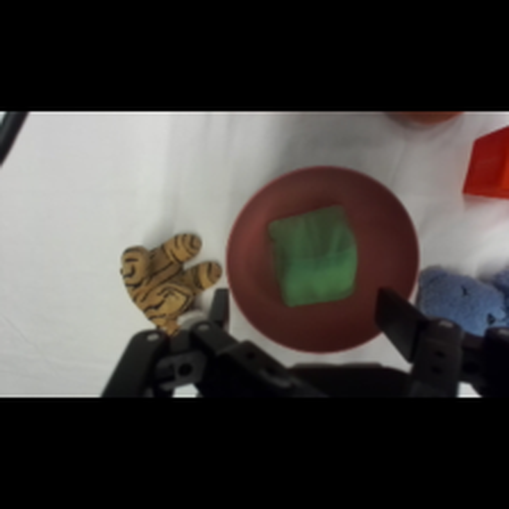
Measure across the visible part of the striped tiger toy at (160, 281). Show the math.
True size ≈ 9.6 cm
Edges: (137, 305), (202, 240)
Size in pixels = √((202 − 137)² + (305 − 240)²) = 92 px
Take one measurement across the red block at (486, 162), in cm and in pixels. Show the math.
True size ≈ 6.1 cm
Edges: (486, 135), (486, 196)
Size in pixels = 196 − 135 = 61 px
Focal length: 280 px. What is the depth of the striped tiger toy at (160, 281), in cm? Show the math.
Depth = focal length × true size / size in pixels = 280 × 9.6 / 92 = 29.2 cm
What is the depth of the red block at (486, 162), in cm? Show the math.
Depth = focal length × true size / size in pixels = 280 × 6.1 / 61 = 28.0 cm
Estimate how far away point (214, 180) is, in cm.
30.9
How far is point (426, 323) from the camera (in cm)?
11.3
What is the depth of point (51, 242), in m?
0.331
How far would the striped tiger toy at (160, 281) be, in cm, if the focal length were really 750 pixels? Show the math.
Depth = focal length × true size / size in pixels = 750 × 9.6 / 92 = 78.3 cm
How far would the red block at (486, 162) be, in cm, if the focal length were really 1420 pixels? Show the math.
Depth = focal length × true size / size in pixels = 1420 × 6.1 / 61 = 142.0 cm
